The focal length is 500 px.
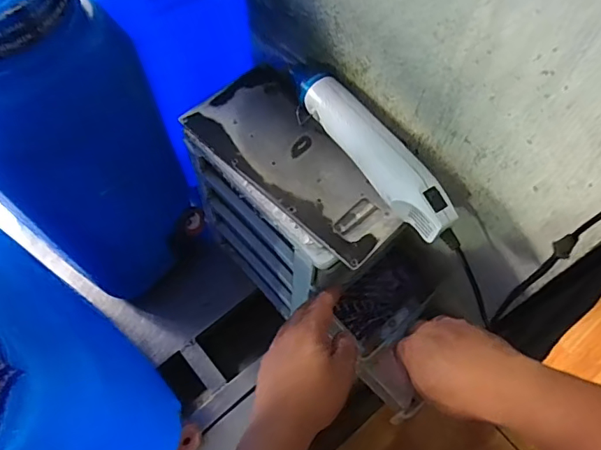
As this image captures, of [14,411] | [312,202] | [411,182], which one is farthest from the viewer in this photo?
[312,202]

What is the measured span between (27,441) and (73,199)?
0.849 feet

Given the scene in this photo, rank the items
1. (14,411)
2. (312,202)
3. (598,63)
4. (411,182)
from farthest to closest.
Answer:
1. (312,202)
2. (411,182)
3. (598,63)
4. (14,411)

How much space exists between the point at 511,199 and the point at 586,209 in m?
0.066

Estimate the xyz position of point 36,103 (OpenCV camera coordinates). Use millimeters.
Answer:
(-212, -98, 399)

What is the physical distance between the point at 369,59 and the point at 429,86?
2.69 inches

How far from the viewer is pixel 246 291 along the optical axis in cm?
72.6

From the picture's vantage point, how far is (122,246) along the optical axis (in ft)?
1.830

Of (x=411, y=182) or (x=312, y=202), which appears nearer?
(x=411, y=182)

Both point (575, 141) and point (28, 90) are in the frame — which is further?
point (28, 90)

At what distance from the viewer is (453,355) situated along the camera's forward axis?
38.9cm

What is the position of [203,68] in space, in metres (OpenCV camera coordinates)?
(-0.119, -0.192, 0.606)

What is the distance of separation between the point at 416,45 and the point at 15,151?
1.109 ft

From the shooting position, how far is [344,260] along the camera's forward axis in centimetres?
43.8

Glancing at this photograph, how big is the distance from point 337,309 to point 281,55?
304mm

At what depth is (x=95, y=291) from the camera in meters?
0.692

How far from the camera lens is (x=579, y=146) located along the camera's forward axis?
1.112 ft

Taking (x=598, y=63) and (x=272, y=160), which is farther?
(x=272, y=160)

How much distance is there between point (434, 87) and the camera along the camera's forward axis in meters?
0.414

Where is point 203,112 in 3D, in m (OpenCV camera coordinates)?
(-0.103, -0.119, 0.522)

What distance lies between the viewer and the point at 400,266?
1.995ft

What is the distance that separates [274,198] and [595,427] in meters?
0.301

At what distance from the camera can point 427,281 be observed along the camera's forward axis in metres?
0.605
